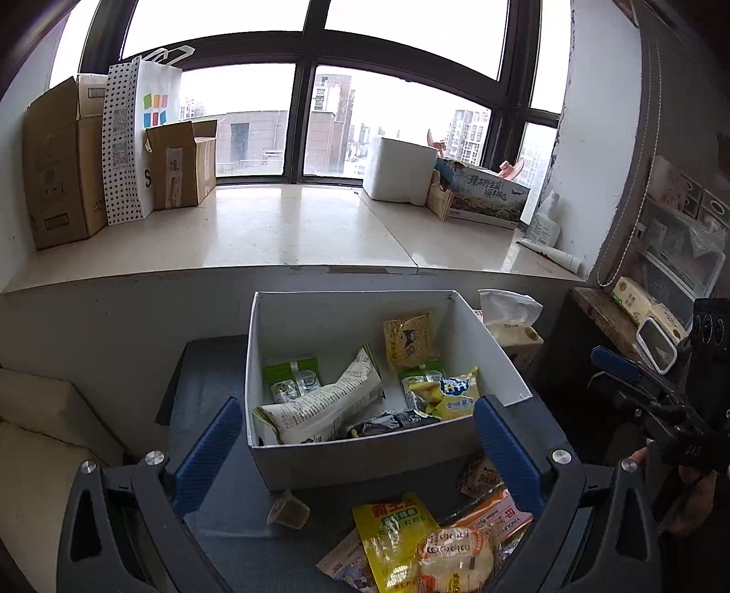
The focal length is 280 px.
The estimated depth of the surface at (180, 258) from the camera is 35.5cm.
Given the surface at (347, 232) and the surface at (317, 510), the farther one from the lens is the surface at (347, 232).
In this photo, of the surface at (386, 502) and the surface at (458, 353), the more distant one is the surface at (458, 353).
Along the camera's viewing axis, the surface at (391, 269) is 42.3cm out.
